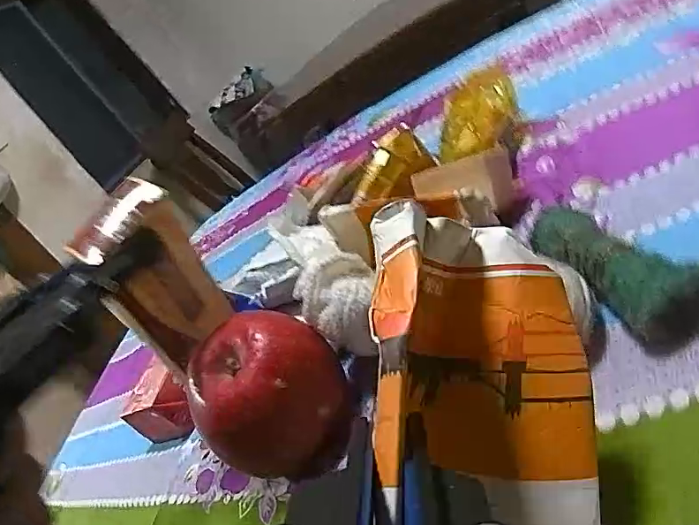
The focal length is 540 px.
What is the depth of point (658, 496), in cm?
14.6
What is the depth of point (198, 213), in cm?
195.7
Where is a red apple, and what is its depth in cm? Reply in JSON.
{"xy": [269, 391], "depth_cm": 23.4}
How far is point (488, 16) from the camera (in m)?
0.967
